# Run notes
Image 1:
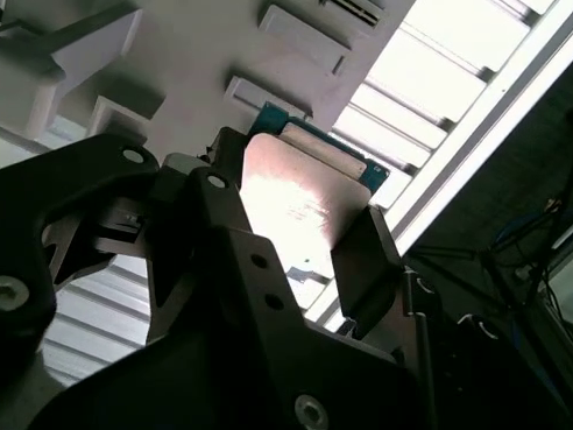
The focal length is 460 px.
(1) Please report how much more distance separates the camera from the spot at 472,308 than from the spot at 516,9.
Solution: around 1.151 m
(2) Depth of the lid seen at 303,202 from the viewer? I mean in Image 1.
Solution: around 0.144 m
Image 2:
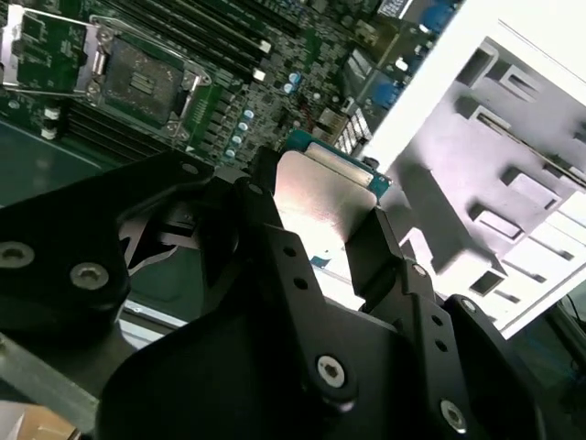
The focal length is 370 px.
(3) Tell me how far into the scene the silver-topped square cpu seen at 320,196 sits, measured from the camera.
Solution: around 0.143 m
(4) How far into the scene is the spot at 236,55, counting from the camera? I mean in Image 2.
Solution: around 0.291 m
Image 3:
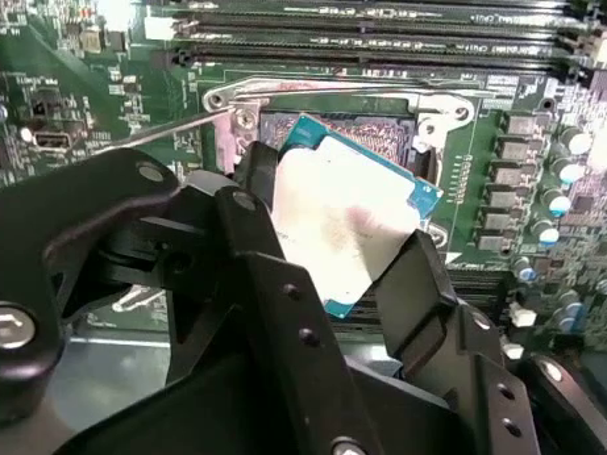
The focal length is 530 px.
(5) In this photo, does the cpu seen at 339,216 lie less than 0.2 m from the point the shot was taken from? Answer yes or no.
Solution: yes
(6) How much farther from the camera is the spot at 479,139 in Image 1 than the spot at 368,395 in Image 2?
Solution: 0.262 m
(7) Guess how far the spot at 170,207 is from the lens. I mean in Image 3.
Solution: around 0.106 m
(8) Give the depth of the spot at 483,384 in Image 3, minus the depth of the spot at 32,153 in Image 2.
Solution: -0.222 m
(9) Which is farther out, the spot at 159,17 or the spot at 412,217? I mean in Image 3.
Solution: the spot at 159,17
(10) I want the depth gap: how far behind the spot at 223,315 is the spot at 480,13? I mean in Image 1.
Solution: around 0.210 m
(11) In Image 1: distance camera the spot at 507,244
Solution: around 1.258 m
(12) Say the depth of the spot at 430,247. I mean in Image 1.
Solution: around 1.339 m
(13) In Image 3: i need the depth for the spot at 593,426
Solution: around 0.097 m
